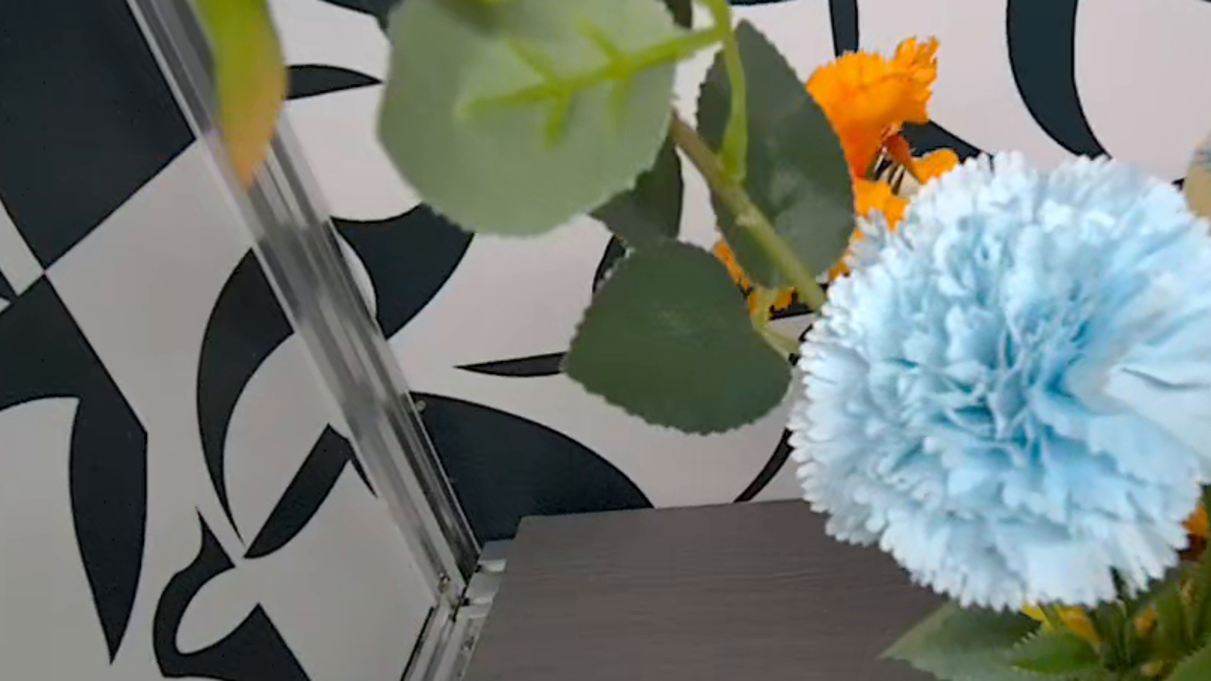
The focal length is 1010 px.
Splitting the image down the middle and listing items per half, on which half's list, left or right, does the pale-blue ruffled fabric carnation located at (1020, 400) not appear?
Answer: left
If a cursor moved straight across the picture from right to left, would it pass the leaf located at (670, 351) before the pale-blue ruffled fabric carnation?
Answer: no
In a largest-first ranking, would it be wrong to place the pale-blue ruffled fabric carnation ahead of the leaf?
Answer: no
If a gripper carried one of them right in front of its camera, which would leave more of the scene visible, the leaf or the pale-blue ruffled fabric carnation?
Answer: the leaf
